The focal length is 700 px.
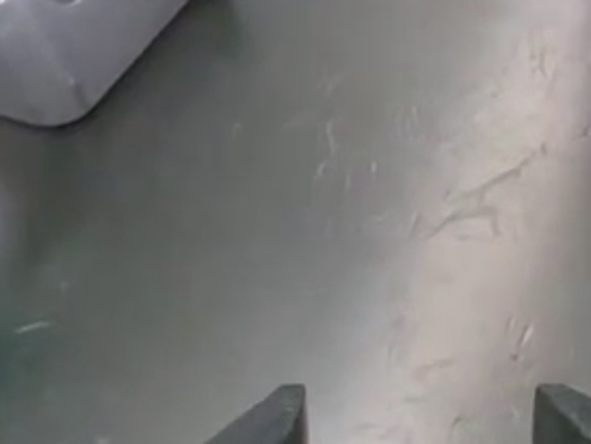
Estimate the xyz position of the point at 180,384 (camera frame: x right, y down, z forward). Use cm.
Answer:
(-4.8, 6.8, 29.4)

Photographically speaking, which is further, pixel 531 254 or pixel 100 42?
pixel 100 42

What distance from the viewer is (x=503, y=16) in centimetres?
41.2

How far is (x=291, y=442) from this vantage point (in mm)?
85

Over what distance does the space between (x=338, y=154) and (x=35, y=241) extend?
15.7cm

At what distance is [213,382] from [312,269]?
68 mm

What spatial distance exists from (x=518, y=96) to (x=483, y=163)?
0.051 m

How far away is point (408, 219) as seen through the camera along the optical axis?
1.076ft

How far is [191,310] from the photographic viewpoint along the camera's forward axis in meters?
0.317

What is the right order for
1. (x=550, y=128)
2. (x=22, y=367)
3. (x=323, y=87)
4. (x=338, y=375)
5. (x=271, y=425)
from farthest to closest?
(x=323, y=87) > (x=550, y=128) > (x=22, y=367) > (x=338, y=375) > (x=271, y=425)

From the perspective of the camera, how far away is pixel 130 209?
36.4cm

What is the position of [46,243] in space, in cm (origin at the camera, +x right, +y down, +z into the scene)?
(-12.2, 1.2, 35.8)

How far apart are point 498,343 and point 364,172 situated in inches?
4.53

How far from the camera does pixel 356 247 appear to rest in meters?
0.323

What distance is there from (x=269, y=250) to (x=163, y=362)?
7.1 centimetres

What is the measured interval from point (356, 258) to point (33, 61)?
19.3cm

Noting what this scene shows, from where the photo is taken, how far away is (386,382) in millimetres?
277

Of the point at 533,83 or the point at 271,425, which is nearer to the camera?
the point at 271,425

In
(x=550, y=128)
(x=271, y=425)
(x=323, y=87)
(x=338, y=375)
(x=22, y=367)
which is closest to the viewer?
(x=271, y=425)

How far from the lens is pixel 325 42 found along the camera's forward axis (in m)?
0.423

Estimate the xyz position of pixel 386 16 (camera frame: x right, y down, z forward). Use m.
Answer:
(0.055, -0.122, 0.429)

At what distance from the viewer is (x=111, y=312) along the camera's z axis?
0.324 meters
